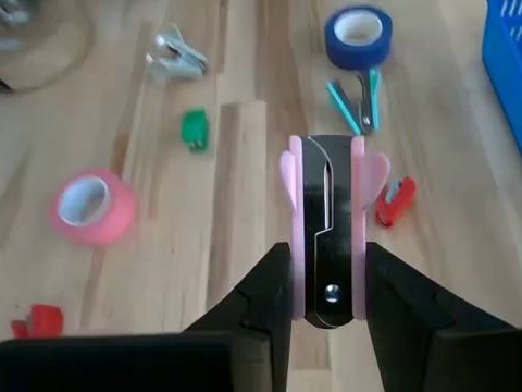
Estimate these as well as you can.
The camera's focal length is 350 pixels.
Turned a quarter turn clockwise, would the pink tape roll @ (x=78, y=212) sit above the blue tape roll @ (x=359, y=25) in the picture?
Yes.
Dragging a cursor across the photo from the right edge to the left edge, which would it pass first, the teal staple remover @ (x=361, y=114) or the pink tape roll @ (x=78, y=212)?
The teal staple remover.
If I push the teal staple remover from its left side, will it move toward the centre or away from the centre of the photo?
Away from the centre.
